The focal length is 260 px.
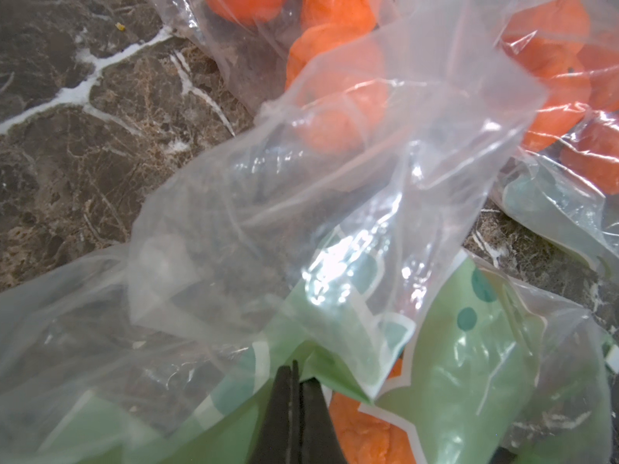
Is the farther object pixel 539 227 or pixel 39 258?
pixel 539 227

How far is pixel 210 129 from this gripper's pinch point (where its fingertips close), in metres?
0.158

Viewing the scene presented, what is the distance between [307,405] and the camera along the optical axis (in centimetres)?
7.4

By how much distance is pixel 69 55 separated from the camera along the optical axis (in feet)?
0.524

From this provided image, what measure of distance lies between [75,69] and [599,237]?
378mm

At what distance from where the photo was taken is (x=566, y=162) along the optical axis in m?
0.199

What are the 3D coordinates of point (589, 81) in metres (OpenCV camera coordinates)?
(0.191, -0.096, 0.188)

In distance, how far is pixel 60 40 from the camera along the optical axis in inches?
6.28

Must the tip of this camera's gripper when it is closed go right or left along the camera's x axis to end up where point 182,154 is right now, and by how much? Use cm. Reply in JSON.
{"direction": "left", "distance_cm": 8.0}

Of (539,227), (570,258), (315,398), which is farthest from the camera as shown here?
(570,258)

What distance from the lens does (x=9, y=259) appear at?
5.25 inches

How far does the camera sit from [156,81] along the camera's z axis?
173 mm

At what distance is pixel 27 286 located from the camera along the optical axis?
0.134 m

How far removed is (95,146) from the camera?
15.5cm

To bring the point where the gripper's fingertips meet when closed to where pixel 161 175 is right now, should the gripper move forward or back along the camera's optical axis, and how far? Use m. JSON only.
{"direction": "forward", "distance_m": 0.069}

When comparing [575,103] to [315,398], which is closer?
[315,398]

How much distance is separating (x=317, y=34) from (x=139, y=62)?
0.412ft

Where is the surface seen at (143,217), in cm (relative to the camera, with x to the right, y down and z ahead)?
(-10.3, -0.9, 15.5)

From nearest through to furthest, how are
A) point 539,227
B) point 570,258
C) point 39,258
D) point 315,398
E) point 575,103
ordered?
point 315,398 < point 39,258 < point 575,103 < point 539,227 < point 570,258

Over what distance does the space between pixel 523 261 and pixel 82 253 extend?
338 millimetres

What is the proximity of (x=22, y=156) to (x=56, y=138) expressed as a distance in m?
0.020

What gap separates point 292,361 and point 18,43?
242 millimetres

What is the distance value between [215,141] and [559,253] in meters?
0.321

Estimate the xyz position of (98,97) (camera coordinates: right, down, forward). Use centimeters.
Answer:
(-13.7, -8.2, 16.1)

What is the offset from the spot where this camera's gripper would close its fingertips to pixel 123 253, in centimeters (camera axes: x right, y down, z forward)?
(-10.5, -3.8, 5.3)

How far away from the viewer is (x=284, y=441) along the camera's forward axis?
0.206 ft

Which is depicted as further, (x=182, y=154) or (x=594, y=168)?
(x=594, y=168)
